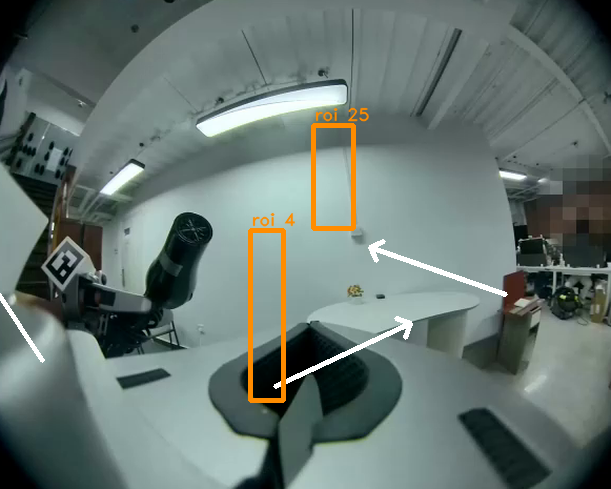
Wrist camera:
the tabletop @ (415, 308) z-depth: 0.79m.
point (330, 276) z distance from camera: 1.30m.
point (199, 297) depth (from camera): 1.50m.
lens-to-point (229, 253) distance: 1.46m.
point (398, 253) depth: 1.22m.
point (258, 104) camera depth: 0.87m.
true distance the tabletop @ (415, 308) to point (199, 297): 1.95m.
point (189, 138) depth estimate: 1.37m.
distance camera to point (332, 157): 1.36m.
